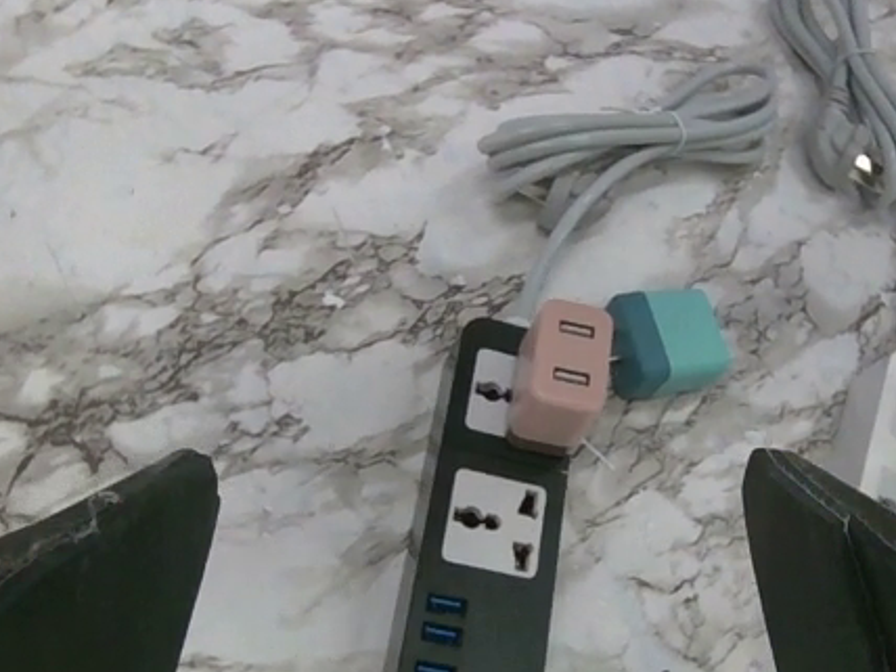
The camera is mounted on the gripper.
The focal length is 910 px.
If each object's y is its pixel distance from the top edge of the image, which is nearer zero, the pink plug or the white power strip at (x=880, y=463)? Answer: the pink plug
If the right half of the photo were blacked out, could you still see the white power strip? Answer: no
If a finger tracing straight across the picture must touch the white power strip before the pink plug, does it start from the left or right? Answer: right
